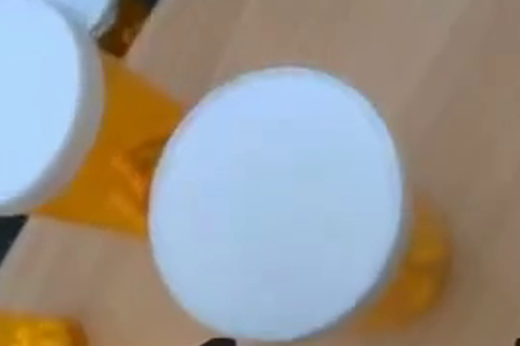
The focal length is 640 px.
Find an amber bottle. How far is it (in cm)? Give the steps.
Position in the image: (279, 201)
Edge pixels: (276, 66), (312, 337)
Size in pixels = sqrt((312 - 276)**2 + (337 - 66)**2) = 273 px
Actual size ~ 4.4 cm
Distance from the camera = focal length * actual size / size in pixels = 640 * 4.4 / 273 = 10.3 cm
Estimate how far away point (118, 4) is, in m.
0.312
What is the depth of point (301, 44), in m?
0.177
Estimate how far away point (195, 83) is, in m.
0.187
